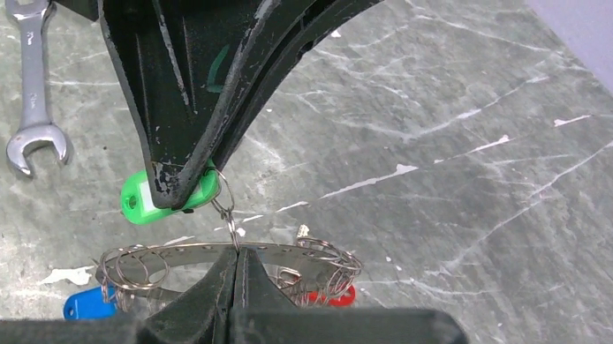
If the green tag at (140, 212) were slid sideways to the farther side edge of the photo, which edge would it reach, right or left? right
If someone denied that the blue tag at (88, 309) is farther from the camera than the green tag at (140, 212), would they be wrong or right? wrong
